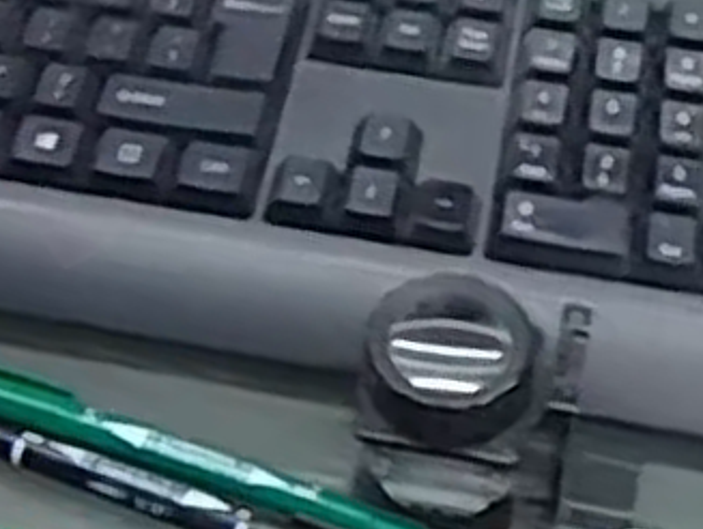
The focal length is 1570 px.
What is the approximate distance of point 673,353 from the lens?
0.409 metres

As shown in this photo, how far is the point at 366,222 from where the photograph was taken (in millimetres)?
426

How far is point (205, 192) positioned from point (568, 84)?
0.108 metres

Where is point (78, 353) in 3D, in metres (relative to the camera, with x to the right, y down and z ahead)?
(-0.074, 0.024, 0.426)

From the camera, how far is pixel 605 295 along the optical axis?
41.2cm

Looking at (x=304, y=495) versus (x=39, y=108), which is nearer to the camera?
(x=304, y=495)

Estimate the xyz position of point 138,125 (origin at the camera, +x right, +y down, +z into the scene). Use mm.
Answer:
(-60, -39, 440)

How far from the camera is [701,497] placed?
1.336 feet

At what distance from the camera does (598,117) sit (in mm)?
440

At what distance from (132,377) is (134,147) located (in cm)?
6.4

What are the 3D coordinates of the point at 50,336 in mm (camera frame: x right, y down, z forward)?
(-81, 19, 427)

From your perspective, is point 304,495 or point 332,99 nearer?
point 304,495

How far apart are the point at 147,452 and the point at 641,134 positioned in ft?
0.528

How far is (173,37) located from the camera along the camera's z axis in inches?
17.95

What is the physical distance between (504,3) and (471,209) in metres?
0.072

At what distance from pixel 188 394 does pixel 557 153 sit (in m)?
0.120

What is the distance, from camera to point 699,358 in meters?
0.409

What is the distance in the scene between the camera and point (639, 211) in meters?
0.423

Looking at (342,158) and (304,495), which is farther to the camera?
(342,158)

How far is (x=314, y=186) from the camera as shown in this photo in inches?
16.97

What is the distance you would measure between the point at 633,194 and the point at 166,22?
14.4 cm
